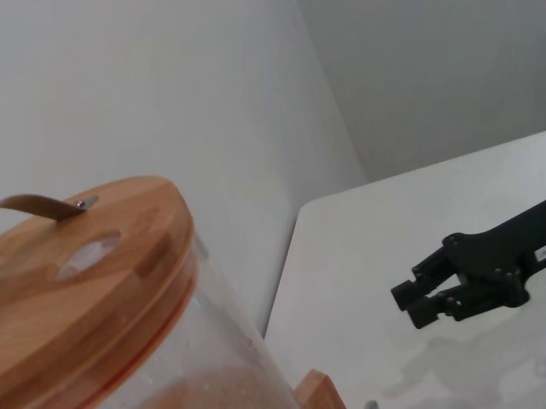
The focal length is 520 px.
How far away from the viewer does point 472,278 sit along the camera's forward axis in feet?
1.32

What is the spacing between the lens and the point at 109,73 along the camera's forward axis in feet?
1.59

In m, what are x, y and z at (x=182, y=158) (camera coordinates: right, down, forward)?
(-0.094, -0.054, 0.574)

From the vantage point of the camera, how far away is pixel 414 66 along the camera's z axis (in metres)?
1.04

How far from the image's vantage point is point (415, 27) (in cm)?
99.5

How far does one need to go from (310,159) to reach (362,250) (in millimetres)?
310

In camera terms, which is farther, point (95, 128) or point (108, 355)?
point (95, 128)

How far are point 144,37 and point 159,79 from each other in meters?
0.04

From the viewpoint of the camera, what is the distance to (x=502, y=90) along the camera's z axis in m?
1.04

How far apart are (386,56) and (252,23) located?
0.34 m

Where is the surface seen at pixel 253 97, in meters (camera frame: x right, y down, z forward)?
(-0.020, -0.166, 0.785)

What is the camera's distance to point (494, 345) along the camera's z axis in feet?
1.61

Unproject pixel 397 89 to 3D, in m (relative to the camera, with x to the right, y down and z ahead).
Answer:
(0.268, -0.244, 1.078)

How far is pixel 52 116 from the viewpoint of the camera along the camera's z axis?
40.9 cm

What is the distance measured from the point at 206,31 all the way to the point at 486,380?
20.44 inches

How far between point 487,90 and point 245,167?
23.52 inches

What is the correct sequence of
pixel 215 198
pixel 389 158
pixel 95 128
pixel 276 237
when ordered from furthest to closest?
pixel 389 158 → pixel 276 237 → pixel 215 198 → pixel 95 128

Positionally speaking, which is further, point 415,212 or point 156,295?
point 415,212

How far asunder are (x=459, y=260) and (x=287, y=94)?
22.91 inches

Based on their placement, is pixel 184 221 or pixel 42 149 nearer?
pixel 184 221

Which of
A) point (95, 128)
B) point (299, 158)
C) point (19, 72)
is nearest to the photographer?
point (19, 72)

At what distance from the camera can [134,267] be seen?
0.603 feet

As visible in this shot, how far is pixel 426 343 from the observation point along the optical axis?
1.726 ft
